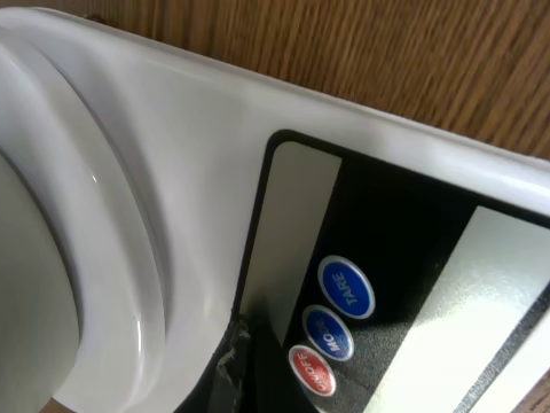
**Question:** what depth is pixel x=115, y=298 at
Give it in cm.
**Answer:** About 9.9 cm.

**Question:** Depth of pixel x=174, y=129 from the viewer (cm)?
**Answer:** About 8.7 cm.

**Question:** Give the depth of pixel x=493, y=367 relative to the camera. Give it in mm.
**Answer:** About 73 mm.

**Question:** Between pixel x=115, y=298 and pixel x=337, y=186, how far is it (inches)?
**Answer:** About 2.7 in.

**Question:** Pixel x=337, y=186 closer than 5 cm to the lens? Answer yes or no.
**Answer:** No.

